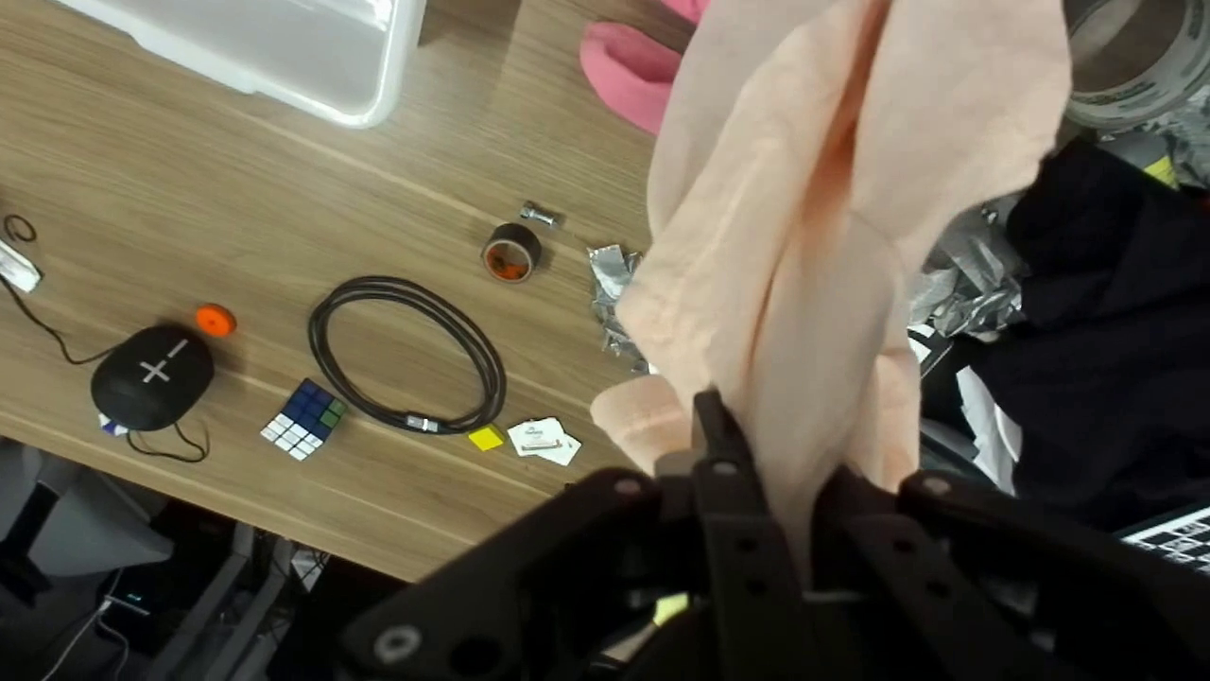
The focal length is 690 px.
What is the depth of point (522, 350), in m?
0.728
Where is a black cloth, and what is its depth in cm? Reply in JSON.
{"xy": [1106, 351], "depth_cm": 47.5}
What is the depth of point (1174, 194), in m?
0.426
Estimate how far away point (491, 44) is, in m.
0.525
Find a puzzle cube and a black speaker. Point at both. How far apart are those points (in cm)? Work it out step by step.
Puzzle cube: pixel (304, 419), depth ≈ 83.7 cm
Black speaker: pixel (152, 377), depth ≈ 76.3 cm
Offset across the image ≈ 14.5 cm
Depth offset = 83.7 - 76.3 = 7.4 cm
Distance = √(offset across the image² + depth offset²) = √(14.5² + 7.4²) = 16.3 cm
